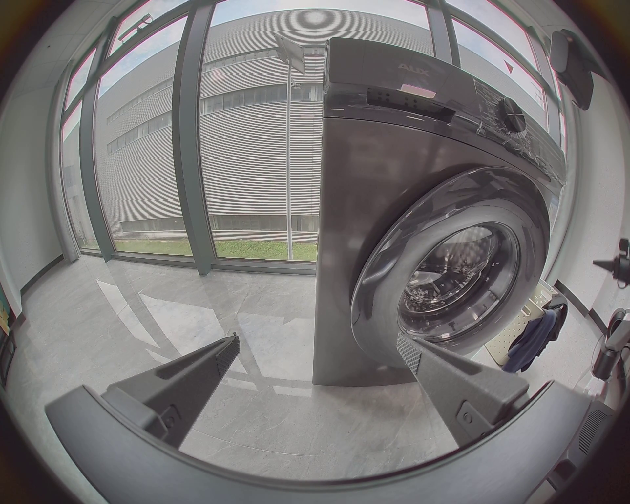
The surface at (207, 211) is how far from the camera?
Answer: The camera is separated from the surface at (207, 211) by 39.5 in.
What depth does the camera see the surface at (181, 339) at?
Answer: The estimated depth of the surface at (181, 339) from the camera is 23.6 in.
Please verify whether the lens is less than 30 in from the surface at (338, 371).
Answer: Yes.
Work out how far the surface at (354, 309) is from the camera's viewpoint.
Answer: Looking through the camera, the surface at (354, 309) is about 10.4 in away.
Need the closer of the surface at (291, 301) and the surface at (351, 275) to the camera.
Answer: Measured from the camera, the closer of the surface at (291, 301) and the surface at (351, 275) is the surface at (351, 275).
